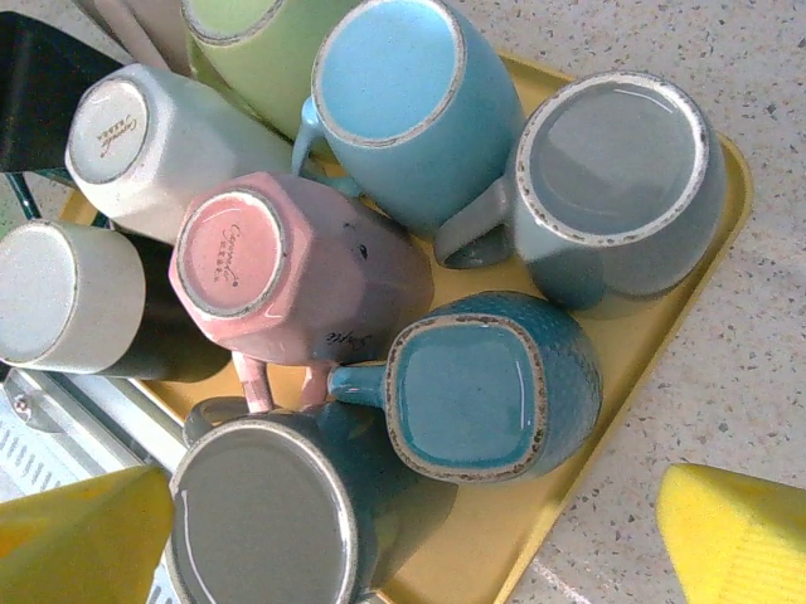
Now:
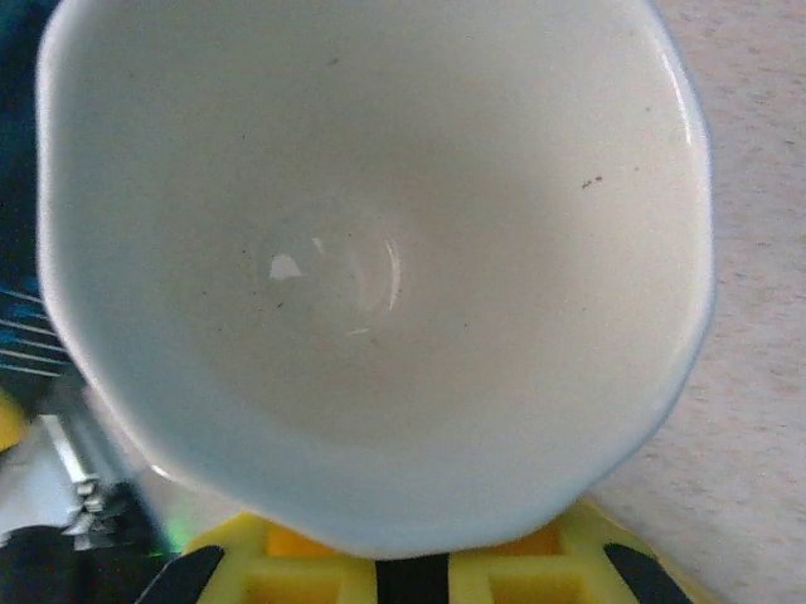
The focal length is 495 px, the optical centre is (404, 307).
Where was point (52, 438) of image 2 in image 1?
out of view
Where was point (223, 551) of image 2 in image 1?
on the gripper
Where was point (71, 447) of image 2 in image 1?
out of view
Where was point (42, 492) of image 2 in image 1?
out of view
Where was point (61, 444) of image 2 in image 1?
out of view
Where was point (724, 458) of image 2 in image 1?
out of view
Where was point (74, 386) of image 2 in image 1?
out of view
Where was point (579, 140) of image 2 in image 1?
out of view
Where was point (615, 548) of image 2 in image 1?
on the gripper
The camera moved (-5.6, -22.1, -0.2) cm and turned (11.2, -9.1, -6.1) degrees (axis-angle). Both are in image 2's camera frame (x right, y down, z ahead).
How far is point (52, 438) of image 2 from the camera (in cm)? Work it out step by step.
Same point in image 1: out of view, so can't triangulate
Depth by eye ≈ 59.2 cm
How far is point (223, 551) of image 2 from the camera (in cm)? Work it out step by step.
Same point in image 1: it moves with the camera, so can't triangulate
Depth by eye ≈ 6.1 cm
